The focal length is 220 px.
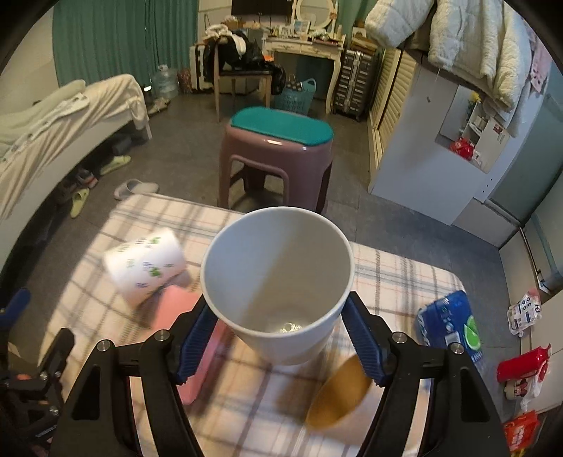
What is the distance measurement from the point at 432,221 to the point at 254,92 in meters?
2.233

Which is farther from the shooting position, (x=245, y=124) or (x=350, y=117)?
(x=350, y=117)

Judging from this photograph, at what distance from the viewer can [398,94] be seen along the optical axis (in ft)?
3.373

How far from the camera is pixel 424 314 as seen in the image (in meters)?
0.192

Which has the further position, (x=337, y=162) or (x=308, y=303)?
(x=337, y=162)

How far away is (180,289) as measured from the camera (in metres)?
0.162

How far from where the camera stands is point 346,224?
0.999 m

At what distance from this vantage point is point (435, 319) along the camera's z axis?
17.6 cm

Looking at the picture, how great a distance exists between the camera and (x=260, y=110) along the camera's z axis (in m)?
0.633

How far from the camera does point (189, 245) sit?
0.851 ft

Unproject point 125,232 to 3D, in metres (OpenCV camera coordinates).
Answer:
(-0.230, -0.005, 0.260)

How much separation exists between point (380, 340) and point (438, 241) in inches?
49.59

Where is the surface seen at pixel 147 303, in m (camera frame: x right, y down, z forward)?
(-0.154, 0.078, 0.207)

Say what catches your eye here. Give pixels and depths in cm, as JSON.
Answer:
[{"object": "blue packet", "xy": [454, 327], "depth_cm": 15.5}, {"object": "plain white cup", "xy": [277, 281], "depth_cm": 14.7}]

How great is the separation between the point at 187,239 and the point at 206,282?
198 mm

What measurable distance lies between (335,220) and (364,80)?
1467mm

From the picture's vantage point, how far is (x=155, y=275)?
0.613 feet

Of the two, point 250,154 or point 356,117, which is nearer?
point 250,154
